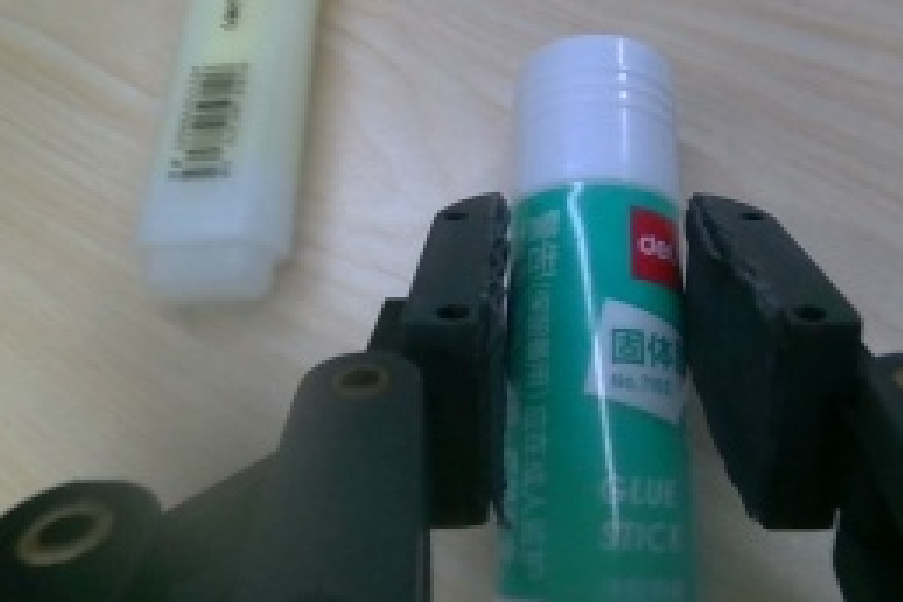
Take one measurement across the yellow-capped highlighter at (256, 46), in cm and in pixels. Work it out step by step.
Physical size ≈ 2.3 cm
Opposite edges: (185, 38), (313, 54)
Size in the image = √((313 - 185)² + (54 - 38)²) = 129 px
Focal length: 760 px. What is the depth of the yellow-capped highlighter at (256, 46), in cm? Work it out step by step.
Depth = focal length × physical size / size in the image = 760 × 2.3 / 129 = 13.6 cm
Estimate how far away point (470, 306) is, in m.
0.074
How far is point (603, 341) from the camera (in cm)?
8.5
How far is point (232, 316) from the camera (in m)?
0.131
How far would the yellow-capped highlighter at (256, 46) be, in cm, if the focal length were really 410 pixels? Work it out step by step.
Depth = focal length × physical size / size in the image = 410 × 2.3 / 129 = 7.3 cm
